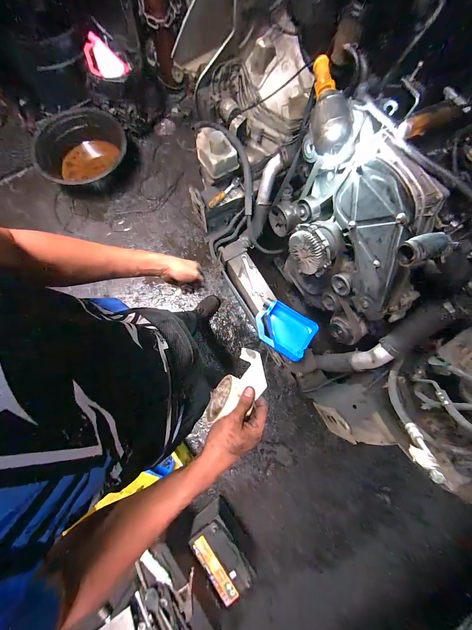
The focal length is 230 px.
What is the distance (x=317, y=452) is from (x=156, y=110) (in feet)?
8.421

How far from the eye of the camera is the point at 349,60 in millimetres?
731

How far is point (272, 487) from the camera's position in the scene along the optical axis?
127.5cm

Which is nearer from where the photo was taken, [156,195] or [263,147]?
[263,147]

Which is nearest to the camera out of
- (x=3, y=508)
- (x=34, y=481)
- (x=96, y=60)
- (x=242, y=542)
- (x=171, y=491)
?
(x=3, y=508)

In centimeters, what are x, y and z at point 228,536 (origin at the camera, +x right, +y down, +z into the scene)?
(-3.4, 104.0, 109.8)

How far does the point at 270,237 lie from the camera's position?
1.023 metres

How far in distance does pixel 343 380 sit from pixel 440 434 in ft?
1.043

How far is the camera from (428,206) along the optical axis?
1.525 feet

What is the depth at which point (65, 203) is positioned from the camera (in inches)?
61.98

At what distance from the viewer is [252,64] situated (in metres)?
0.870

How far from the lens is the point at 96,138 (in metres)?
1.688

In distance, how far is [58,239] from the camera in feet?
1.283

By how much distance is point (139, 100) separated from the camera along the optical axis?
5.473 feet

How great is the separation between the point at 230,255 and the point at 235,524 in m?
1.341

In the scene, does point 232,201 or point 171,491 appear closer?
point 171,491

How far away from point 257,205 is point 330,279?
45.2 cm

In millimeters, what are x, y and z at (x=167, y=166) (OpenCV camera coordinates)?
(-509, -1110, 1746)

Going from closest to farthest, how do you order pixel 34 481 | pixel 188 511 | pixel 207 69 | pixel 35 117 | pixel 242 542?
pixel 34 481 < pixel 207 69 < pixel 242 542 < pixel 188 511 < pixel 35 117

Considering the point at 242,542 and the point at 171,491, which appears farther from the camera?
the point at 242,542

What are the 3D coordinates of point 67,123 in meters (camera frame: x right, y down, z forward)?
(-1.179, -1.344, 1.640)

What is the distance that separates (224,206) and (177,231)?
0.736 m

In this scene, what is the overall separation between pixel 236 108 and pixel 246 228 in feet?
1.409
